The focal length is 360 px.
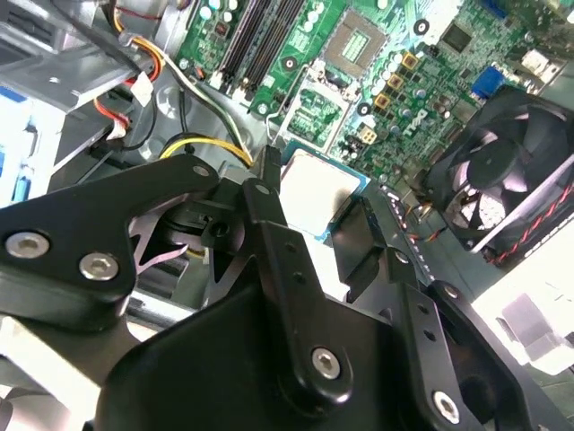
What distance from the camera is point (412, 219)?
31.7cm

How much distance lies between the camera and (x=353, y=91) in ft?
0.976

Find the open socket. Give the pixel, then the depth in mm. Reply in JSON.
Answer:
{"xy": [363, 39], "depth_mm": 277}

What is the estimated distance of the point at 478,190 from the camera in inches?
9.22

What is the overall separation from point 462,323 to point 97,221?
4.01 inches

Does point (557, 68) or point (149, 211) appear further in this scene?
point (557, 68)

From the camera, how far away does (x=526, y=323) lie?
320mm

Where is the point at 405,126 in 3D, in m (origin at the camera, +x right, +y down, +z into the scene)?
(0.107, -0.078, 0.316)

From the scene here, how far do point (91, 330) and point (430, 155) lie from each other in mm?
324

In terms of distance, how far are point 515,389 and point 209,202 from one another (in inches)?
3.65

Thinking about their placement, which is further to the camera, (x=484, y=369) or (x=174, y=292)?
(x=174, y=292)

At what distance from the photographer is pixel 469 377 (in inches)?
3.79

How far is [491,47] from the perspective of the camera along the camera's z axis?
11.10 inches

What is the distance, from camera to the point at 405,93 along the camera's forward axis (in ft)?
0.988

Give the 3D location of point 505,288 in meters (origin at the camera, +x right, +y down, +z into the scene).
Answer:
(0.130, 0.045, 0.208)

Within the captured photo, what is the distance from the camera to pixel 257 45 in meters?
0.278

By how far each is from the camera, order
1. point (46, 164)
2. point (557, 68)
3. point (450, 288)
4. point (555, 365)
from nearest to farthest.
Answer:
point (450, 288)
point (46, 164)
point (557, 68)
point (555, 365)

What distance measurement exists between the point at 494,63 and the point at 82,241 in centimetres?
33.0
